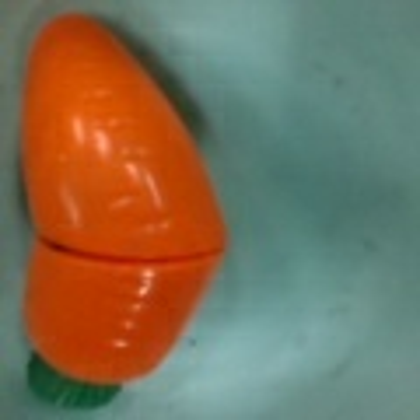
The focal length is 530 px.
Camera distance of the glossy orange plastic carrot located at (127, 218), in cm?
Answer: around 8.8 cm
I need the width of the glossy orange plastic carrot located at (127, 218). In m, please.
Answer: around 0.032 m
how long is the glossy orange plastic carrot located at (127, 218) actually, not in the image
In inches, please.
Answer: around 2.4 in
